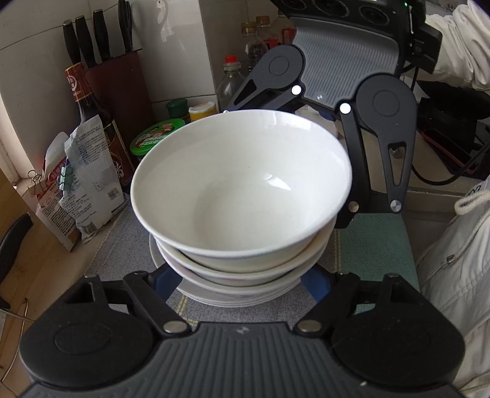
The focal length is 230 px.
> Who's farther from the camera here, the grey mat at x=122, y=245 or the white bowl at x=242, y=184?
The farther one is the grey mat.
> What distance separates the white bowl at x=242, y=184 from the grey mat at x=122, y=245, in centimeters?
Around 22.1 centimeters.
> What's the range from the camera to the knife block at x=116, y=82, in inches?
I'd estimate 12.0 inches.
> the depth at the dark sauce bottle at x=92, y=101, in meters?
0.268 meters from the camera.
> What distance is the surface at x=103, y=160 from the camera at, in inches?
Around 11.3 inches.
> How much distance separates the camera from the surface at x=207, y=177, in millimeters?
About 148 millimeters from the camera.
